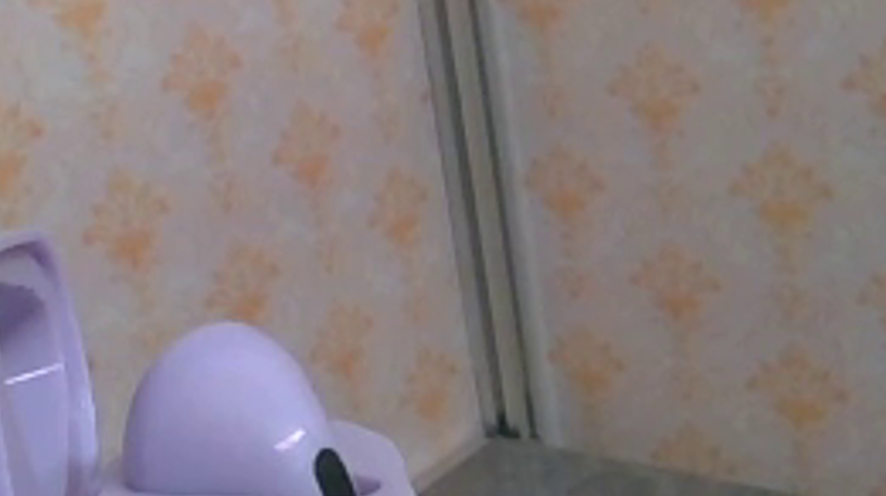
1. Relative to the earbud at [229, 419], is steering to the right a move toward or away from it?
away from
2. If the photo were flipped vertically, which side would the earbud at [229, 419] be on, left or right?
left
